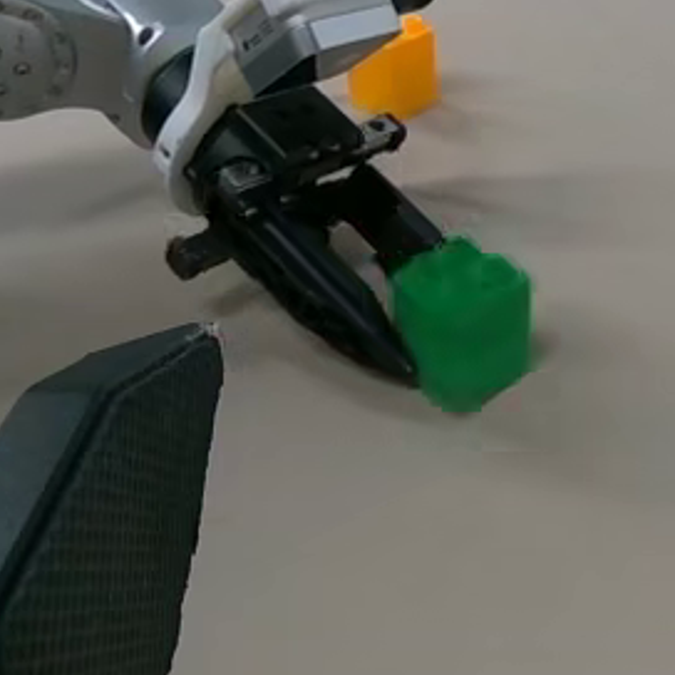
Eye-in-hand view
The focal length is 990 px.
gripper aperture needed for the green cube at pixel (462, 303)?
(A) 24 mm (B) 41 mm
(B)
